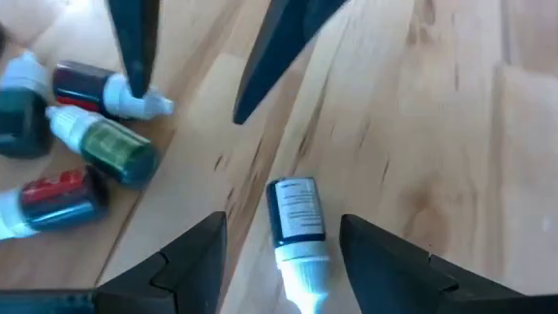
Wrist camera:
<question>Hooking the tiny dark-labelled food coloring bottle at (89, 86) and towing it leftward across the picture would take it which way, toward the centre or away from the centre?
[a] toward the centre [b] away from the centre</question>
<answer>b</answer>
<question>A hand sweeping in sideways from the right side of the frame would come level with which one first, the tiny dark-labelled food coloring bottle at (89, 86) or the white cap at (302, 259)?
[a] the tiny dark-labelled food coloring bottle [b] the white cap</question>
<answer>b</answer>
